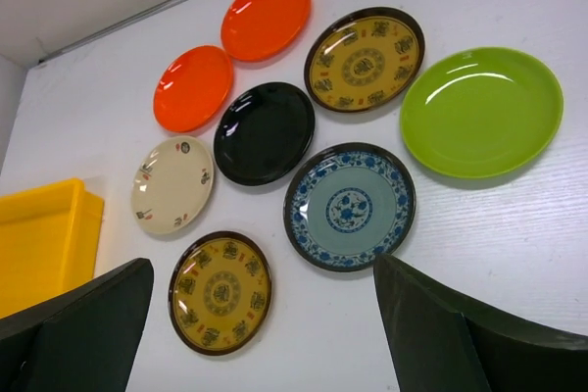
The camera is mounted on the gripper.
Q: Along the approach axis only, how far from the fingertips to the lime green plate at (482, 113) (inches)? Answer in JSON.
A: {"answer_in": 10.2}
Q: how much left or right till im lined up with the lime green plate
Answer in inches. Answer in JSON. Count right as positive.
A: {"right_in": 8.8}
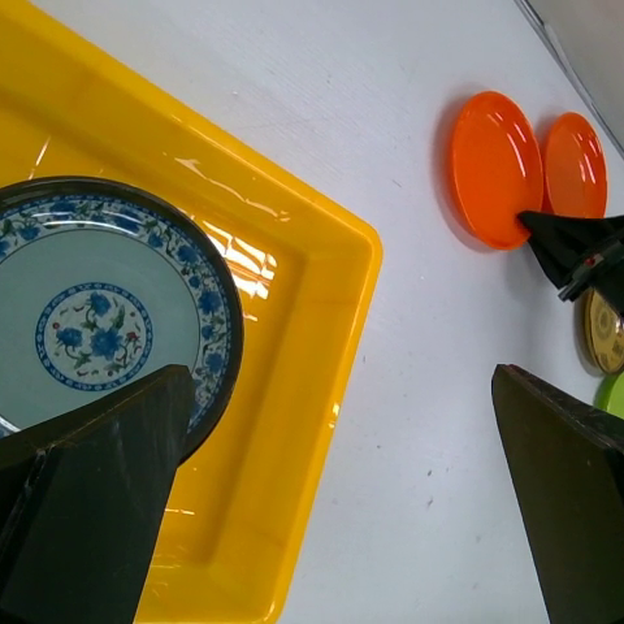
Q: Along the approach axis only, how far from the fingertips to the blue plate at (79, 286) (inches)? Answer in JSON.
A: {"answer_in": 3.3}
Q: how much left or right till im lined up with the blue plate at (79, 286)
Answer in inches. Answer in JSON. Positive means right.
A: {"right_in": -5.1}
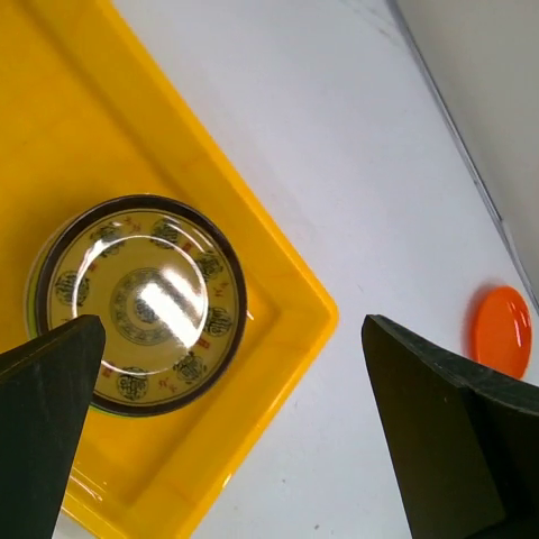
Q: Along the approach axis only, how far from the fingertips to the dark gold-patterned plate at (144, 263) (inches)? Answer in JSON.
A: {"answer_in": 4.7}
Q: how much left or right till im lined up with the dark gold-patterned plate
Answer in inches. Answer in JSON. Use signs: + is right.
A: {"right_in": -2.6}
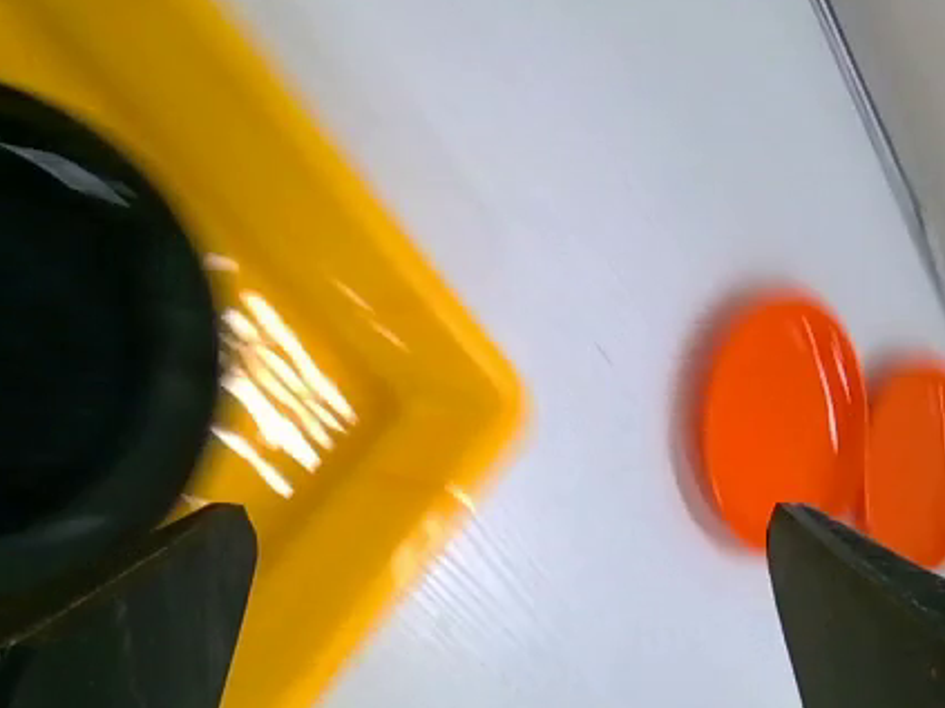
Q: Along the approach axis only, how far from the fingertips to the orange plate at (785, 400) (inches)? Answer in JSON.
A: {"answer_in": 9.0}
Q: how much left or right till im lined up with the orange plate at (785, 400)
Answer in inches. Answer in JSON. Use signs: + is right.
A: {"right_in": 5.5}
